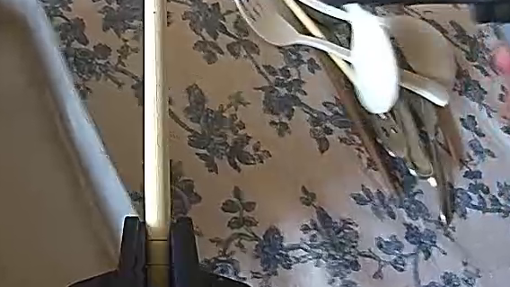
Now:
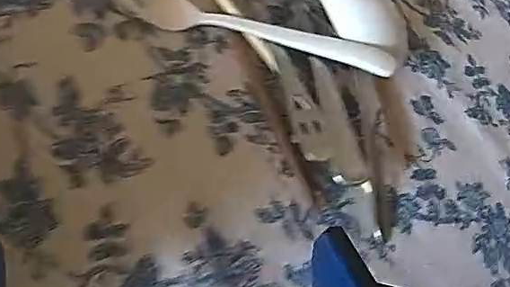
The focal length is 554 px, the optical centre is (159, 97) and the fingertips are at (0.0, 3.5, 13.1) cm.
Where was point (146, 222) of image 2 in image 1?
[269, 200]
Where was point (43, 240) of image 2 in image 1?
[189, 212]
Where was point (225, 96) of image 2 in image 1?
[320, 106]
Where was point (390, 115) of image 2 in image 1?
[445, 129]
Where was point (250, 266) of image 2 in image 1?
[350, 237]
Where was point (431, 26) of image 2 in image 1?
[471, 60]
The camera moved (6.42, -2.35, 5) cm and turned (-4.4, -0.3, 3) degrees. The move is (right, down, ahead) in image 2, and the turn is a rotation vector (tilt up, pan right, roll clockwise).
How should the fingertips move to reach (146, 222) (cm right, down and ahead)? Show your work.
Match in image 1: (269, 200)
Lens distortion: small
Corrected for the turn = (269, 200) rotated by (4.4, 0.3, -3) degrees = (275, 151)
Disparity in x = 275 - 146 = 129 px
Pixels from centre = 275 - 159 = 116 px
Depth = (focal length * move right - pixels from centre * move ahead) / disparity = (554 * 6.42 - 116 * 5) / 129 = (3556.68 - 580) / 129 = 2976.68 / 129 = 23.1 cm
Right of the camera = (x - centre x) * depth / focal length = (146 - 159) * 23.1 / 554 = -0.5 cm
Down from the camera = (y - centre y) * depth / focal length = (222 - 97) * 23.1 / 554 = 5.2 cm
From the fingertips = (right, down, depth) - fingertips = (-0.5, 5.2, 23.1) - (0.0, 3.5, 13.1) = (-0.5, 1.7, 10.0) cm
Between the fingers? no
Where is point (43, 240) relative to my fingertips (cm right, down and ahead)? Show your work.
Match in image 1: (189, 212)
Lens distortion: small
Corrected for the turn = (189, 212) rotated by (4.4, 0.3, -3) degrees = (196, 167)
Disparity in x = 196 - 43 = 153 px
Pixels from centre = 196 - 159 = 37 px
Depth = (focal length * move right - pixels from centre * move ahead) / disparity = (554 * 6.42 - 37 * 5) / 153 = (3556.68 - 185) / 153 = 3371.68 / 153 = 22.0 cm
Right of the camera: about -4.8 cm
Down from the camera: about 5.9 cm
From the fingertips = (right, down, depth) - fingertips = (-4.8, 5.9, 22.0) - (0.0, 3.5, 13.1) = (-4.8, 2.4, 8.9) cm
Between the fingers? no
